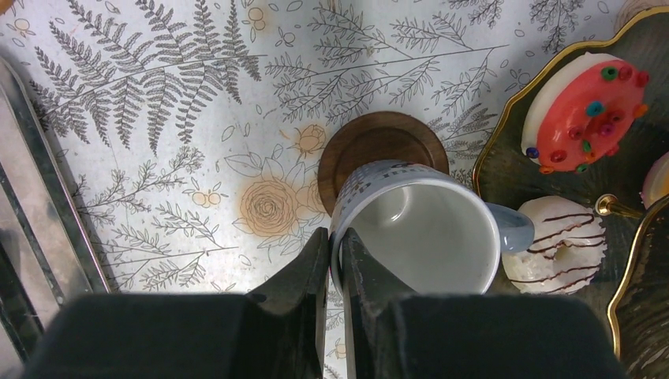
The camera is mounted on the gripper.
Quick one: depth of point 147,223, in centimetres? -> 23.7 cm
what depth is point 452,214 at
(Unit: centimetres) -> 16.6 cm
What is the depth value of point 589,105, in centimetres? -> 17.4 cm
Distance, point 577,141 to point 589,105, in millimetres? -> 22 mm
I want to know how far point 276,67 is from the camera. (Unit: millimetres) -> 217 mm
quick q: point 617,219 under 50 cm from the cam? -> yes
